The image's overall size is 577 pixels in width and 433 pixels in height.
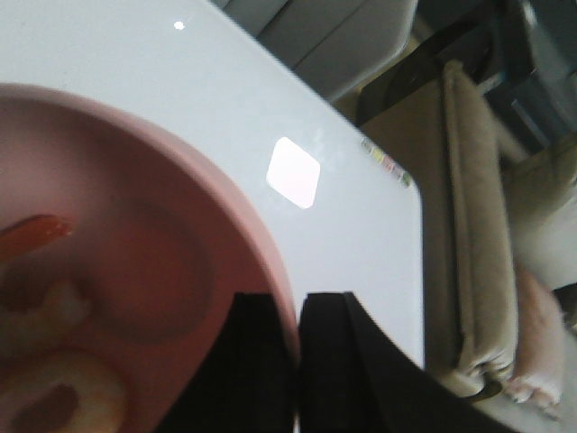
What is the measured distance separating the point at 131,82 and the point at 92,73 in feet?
0.140

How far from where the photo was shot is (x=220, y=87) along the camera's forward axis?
59.8cm

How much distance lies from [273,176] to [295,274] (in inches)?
5.41

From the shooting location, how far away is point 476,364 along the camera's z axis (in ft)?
3.265

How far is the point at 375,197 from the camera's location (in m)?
0.763

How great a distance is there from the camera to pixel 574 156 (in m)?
1.403

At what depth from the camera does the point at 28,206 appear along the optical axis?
0.159 meters

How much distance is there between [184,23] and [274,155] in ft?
0.691

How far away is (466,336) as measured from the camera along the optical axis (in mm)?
1019

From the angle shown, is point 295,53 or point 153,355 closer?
point 153,355

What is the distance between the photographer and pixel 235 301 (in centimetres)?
10.9

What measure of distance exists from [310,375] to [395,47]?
1082 millimetres

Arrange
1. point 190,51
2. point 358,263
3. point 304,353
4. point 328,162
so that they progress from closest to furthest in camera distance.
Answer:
1. point 304,353
2. point 190,51
3. point 358,263
4. point 328,162

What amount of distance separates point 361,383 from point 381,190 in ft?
2.364

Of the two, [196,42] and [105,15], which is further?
[196,42]

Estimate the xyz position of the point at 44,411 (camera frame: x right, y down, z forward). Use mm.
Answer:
(-83, 71, 155)

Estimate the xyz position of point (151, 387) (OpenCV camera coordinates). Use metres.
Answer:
(-0.049, 0.066, 0.162)

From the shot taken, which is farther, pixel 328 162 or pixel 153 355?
pixel 328 162

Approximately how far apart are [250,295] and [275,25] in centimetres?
116.7

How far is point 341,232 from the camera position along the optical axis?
65.8cm

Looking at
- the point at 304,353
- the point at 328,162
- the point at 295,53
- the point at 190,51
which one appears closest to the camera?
the point at 304,353

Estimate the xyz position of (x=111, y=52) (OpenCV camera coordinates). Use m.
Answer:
(-0.193, -0.170, 0.496)

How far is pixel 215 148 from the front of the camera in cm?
54.9
